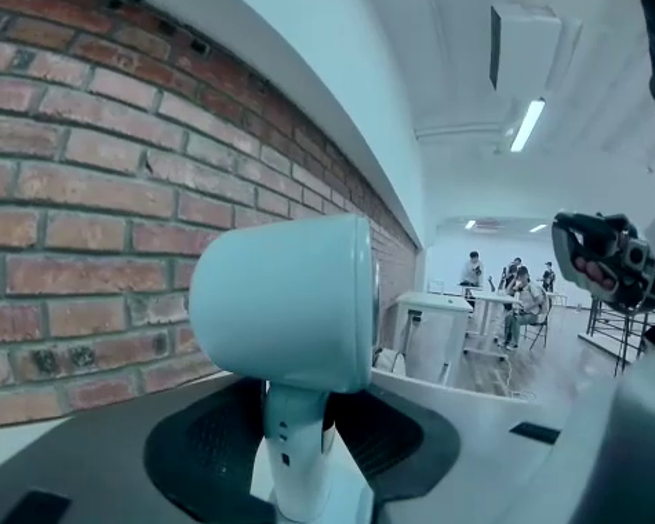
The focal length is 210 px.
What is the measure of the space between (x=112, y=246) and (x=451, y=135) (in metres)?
3.480

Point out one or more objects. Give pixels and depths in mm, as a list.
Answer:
- slim stem (299, 451): 71 mm

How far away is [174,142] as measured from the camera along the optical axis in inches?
10.21

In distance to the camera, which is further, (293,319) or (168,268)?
(168,268)

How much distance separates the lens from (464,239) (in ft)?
13.879

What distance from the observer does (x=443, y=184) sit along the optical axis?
3424 millimetres

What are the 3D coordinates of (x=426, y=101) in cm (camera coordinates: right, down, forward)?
(120.1, -186.0, 203.2)

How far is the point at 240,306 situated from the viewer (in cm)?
6.3

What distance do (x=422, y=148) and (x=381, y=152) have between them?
2.726m

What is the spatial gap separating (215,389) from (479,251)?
517.9 cm

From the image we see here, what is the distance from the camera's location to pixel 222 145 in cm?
34.3

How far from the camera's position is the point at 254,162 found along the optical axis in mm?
418

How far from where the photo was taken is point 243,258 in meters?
0.068

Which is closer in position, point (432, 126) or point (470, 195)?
point (432, 126)

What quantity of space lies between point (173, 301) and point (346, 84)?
69.1cm

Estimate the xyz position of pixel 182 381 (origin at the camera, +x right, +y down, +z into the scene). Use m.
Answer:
(-0.250, 0.212, 0.280)

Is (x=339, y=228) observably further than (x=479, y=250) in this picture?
No

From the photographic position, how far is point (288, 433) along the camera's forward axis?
0.071m
